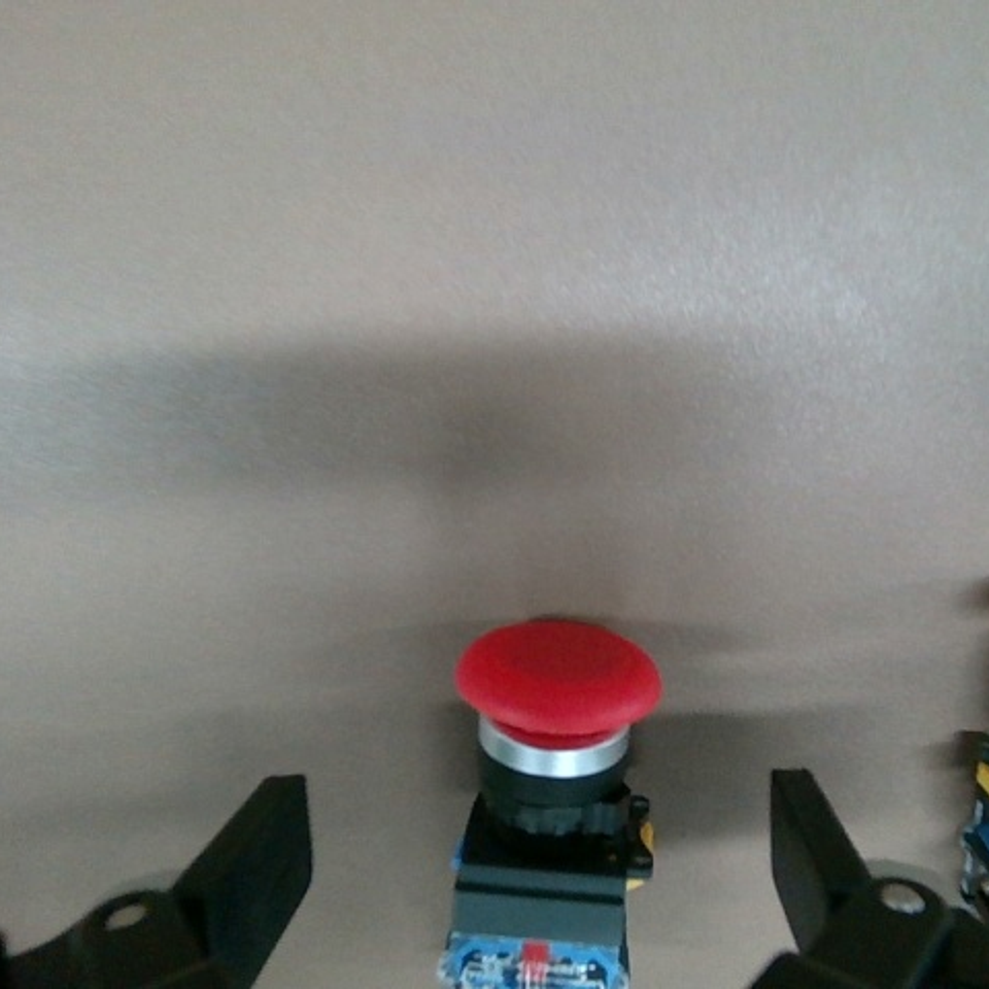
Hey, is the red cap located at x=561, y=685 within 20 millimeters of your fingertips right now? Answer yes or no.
no
